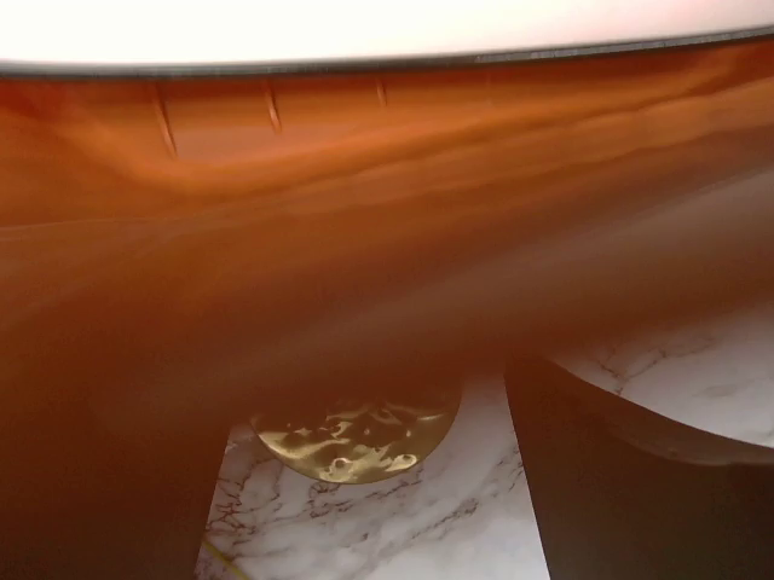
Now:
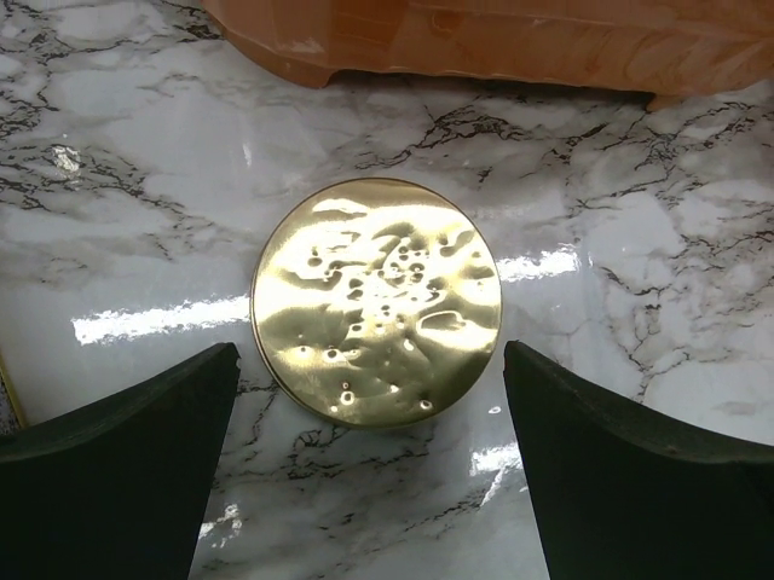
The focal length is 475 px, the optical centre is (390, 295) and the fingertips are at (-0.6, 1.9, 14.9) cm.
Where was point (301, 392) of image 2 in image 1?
[300, 467]
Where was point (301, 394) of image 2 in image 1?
[300, 469]
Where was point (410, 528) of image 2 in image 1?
[416, 536]
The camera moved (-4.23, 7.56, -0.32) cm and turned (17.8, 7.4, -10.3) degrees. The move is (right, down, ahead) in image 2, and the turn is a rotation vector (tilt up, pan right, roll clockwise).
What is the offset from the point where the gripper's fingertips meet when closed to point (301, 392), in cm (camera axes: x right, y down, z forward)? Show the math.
Match in image 1: (300, 467)
Lens distortion: small
Without the rotation = (300, 467) rotated by (-17.8, -7.4, 10.3) degrees = (159, 643)
Disparity in y = 643 − 392 = 251 px
Pixels from centre = 643 − 295 = 348 px
Depth = (focal length × move down − pixels from centre × move ahead) / disparity = (475 × 7.56 − 348 × (-0.32)) / 251 = (3591 − (-111.36)) / 251 = 3702.36 / 251 = 14.8 cm
Right of the camera = (x − centre x) × depth / focal length = (301 − 390) × 14.8 / 475 = -2.8 cm
Down from the camera = (y − centre y) × depth / focal length = (392 − 295) × 14.8 / 475 = 3.0 cm
Offset = (right, down, depth) − fingertips = (-2.8, 3.0, 14.8) − (-0.6, 1.9, 14.9) = (-2.2, 1.1, -0.1) cm
Is that point where the fingertips would close? maybe
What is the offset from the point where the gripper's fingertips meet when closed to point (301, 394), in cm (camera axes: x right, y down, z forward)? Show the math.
Match in image 1: (300, 469)
Lens distortion: small
Without the rotation = (300, 469) rotated by (-17.8, -7.4, 10.3) degrees = (158, 645)
Disparity in y = 645 − 394 = 251 px
Pixels from centre = 645 − 295 = 350 px
Depth = (focal length × move down − pixels from centre × move ahead) / disparity = (475 × 7.56 − 350 × (-0.32)) / 251 = (3591 − (-112)) / 251 = 3703 / 251 = 14.8 cm
Right of the camera = (x − centre x) × depth / focal length = (301 − 390) × 14.8 / 475 = -2.8 cm
Down from the camera = (y − centre y) × depth / focal length = (394 − 295) × 14.8 / 475 = 3.1 cm
Offset = (right, down, depth) − fingertips = (-2.8, 3.1, 14.8) − (-0.6, 1.9, 14.9) = (-2.2, 1.2, -0.1) cm
Is that point where the fingertips would close? maybe
